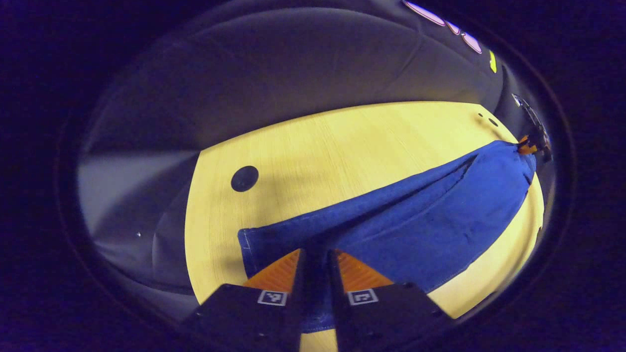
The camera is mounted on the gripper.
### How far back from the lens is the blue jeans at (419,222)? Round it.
Looking through the camera, the blue jeans at (419,222) is about 16 cm away.

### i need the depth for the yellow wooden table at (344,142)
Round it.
In this image, the depth of the yellow wooden table at (344,142) is roughly 26 cm.

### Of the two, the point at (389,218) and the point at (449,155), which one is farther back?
In terms of distance to the camera, between the point at (389,218) and the point at (449,155) the larger belongs to the point at (449,155).

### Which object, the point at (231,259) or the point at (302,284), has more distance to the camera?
Between the point at (231,259) and the point at (302,284), the one lying at greater depth is the point at (231,259).

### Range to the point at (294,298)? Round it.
Measured from the camera, the point at (294,298) is 6 cm away.

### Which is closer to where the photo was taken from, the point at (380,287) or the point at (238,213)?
Between the point at (380,287) and the point at (238,213), the lens is nearest to the point at (380,287).

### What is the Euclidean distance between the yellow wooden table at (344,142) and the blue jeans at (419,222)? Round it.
A string stretched from the yellow wooden table at (344,142) to the blue jeans at (419,222) would measure 18 cm.

